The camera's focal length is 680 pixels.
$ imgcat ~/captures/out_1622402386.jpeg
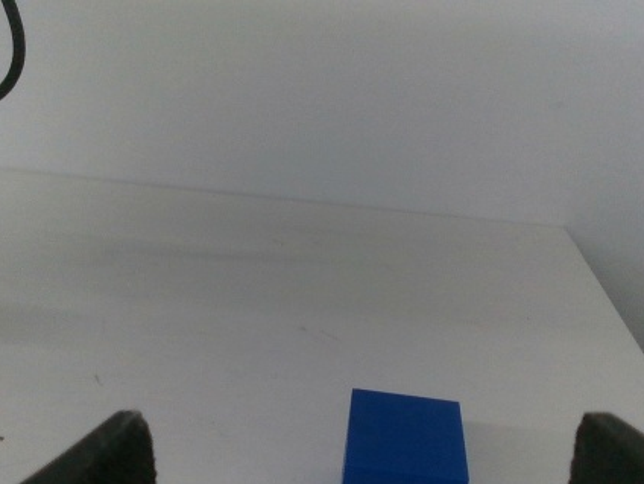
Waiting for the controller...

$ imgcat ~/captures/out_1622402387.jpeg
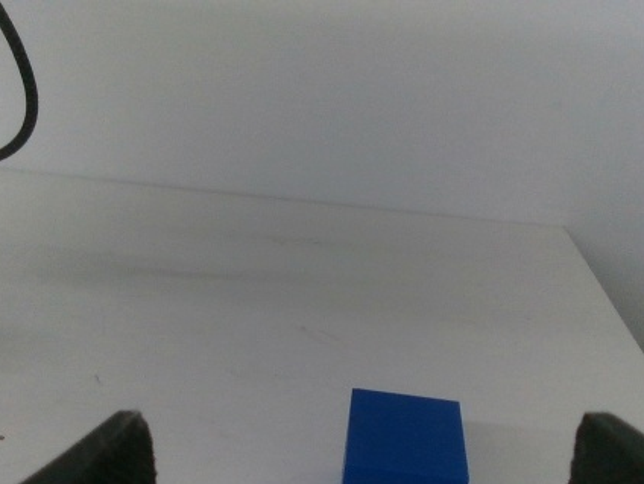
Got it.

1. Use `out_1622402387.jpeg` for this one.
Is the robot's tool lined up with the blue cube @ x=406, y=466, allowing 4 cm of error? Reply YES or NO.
NO
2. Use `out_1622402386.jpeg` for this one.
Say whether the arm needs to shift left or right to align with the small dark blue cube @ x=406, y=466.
right
